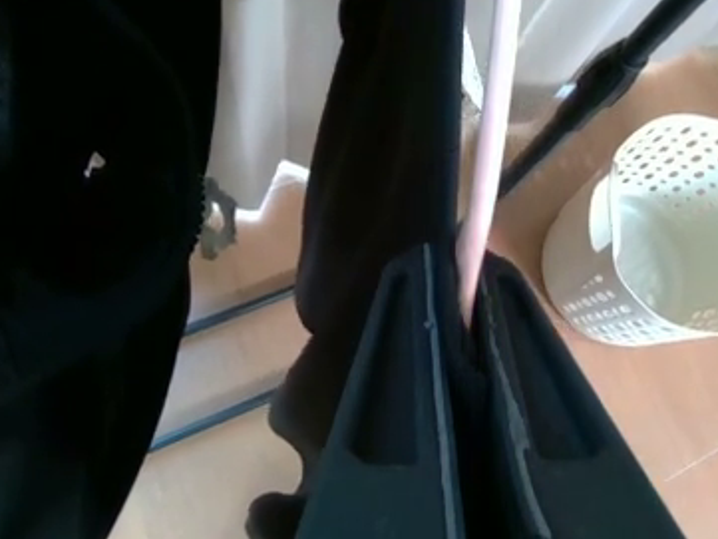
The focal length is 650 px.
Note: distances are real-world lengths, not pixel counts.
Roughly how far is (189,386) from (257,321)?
0.164 meters

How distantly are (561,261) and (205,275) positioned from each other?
2.124ft

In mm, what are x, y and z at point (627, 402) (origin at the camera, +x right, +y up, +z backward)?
(532, -264, -1236)

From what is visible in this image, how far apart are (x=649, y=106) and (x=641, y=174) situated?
26.2 centimetres

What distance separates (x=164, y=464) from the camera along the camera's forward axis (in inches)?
43.66

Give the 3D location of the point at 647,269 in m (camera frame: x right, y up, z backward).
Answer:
(0.580, 0.001, -1.262)

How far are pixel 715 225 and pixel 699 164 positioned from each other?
5.18 inches

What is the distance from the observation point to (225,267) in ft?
3.976

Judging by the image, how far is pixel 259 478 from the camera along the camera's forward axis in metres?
1.119

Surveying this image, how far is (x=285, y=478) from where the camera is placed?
1121 millimetres

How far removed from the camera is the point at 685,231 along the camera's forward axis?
49.73 inches

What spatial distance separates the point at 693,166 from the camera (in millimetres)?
1155

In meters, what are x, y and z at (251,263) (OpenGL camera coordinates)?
(-0.198, 0.011, -1.222)

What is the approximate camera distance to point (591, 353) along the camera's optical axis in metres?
1.253

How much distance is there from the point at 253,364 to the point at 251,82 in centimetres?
52.2

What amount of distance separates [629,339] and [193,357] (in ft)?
2.584

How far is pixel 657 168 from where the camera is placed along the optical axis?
1188mm

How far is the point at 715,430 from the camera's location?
1243 millimetres
